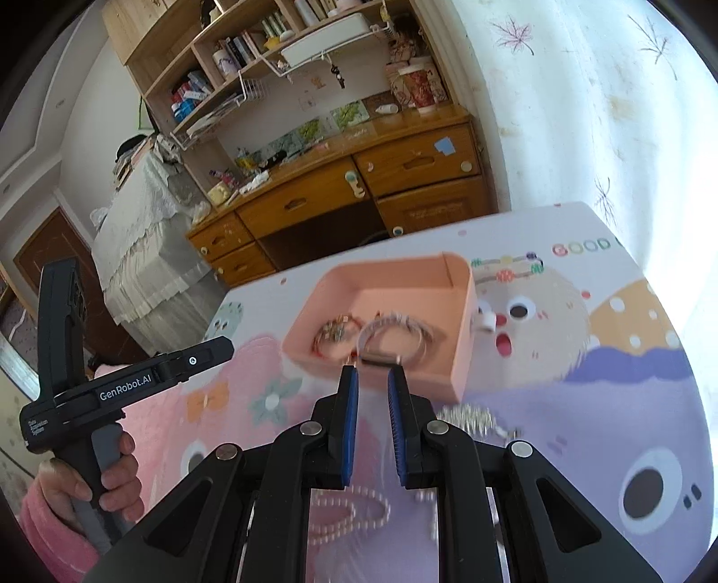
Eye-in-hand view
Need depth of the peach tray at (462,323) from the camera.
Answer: 7.9 inches
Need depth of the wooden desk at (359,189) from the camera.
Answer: 30.9 inches
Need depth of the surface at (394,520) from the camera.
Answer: 6.4 inches
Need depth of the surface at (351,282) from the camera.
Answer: 13.4 inches
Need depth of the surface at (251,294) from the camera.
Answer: 18.9 inches
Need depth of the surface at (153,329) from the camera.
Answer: 58.6 inches
